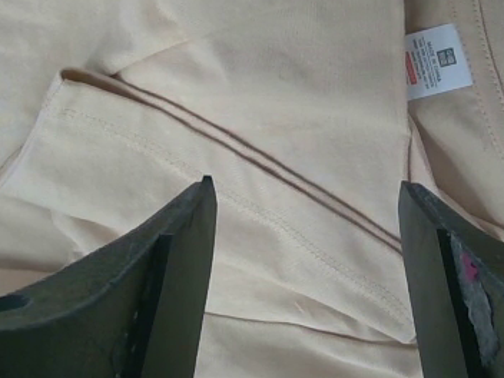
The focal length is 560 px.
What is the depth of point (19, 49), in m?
0.25
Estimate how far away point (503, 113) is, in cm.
20.2
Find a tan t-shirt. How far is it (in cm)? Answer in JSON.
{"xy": [188, 5], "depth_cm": 19.9}
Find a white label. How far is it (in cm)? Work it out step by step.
Position in the image: (435, 59)
Endpoints: (425, 31), (441, 92)
Size in the image = sqrt((441 - 425)**2 + (92 - 31)**2) = 63 px
Physical size ~ 2.3 cm
Depth = focal length * physical size / size in the image = 560 * 2.3 / 63 = 20.4 cm
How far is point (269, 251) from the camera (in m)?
0.24
